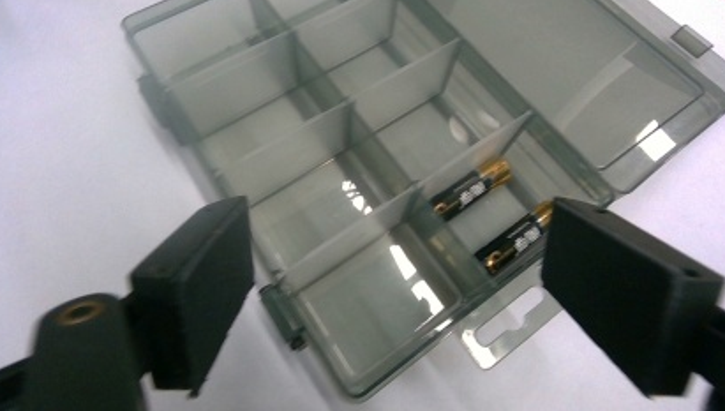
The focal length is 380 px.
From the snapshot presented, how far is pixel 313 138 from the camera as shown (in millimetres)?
170

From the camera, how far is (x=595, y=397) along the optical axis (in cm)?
16.4

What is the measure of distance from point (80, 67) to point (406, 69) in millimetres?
186

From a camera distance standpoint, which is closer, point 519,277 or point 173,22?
point 519,277

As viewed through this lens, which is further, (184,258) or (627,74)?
(627,74)

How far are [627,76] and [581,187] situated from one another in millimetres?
101

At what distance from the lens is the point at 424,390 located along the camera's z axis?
0.536ft

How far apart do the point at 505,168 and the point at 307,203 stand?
97 millimetres

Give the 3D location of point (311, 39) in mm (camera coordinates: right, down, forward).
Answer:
(-25, -82, 189)

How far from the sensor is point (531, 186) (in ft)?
0.641

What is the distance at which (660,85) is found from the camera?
0.219 m

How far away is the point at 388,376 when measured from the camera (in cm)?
12.5

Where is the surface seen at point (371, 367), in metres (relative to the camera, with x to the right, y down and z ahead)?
(0.004, 0.069, 0.164)

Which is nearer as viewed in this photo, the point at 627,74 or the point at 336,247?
the point at 336,247

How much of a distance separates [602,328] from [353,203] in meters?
0.127

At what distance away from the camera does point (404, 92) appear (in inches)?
7.42

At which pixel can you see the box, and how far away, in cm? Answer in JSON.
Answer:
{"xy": [279, 157], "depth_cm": 16.6}

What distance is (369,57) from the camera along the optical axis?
222mm
